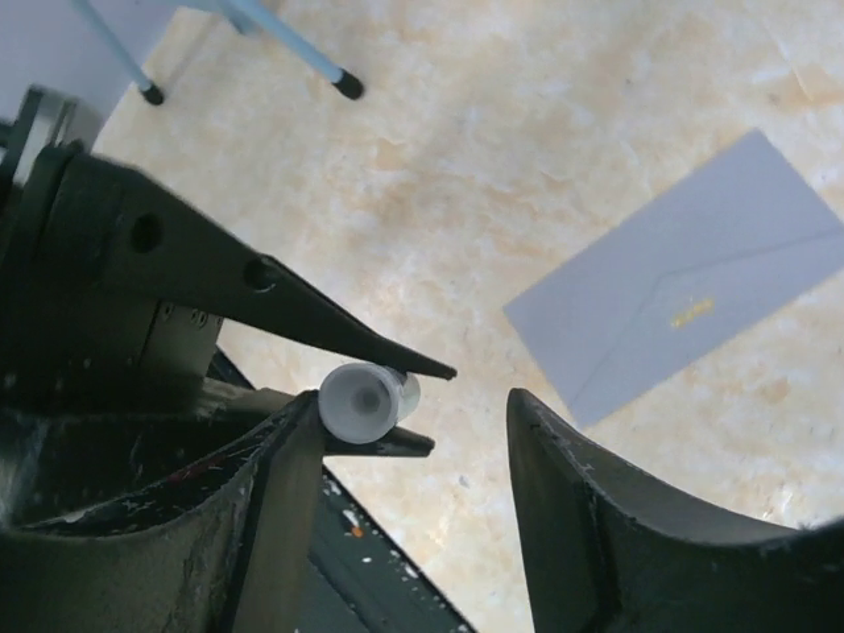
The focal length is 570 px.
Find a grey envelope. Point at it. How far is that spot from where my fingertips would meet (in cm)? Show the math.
Where the fingertips would meet: pixel (414, 399), depth ≈ 14.9 cm
Grey envelope: pixel (735, 243), depth ≈ 39.7 cm
Ahead = object depth - fingertip depth = 39.7 - 14.9 = 24.8 cm
Right of the fingertips ≈ 21.8 cm
Down from the fingertips ≈ -7.5 cm
Total distance = √(ahead² + right² + down²) = √(24.8² + 21.8² + (-7.5)²) = 33.9 cm
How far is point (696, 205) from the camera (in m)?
0.408
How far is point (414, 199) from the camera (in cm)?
48.9
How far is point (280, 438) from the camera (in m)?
0.104
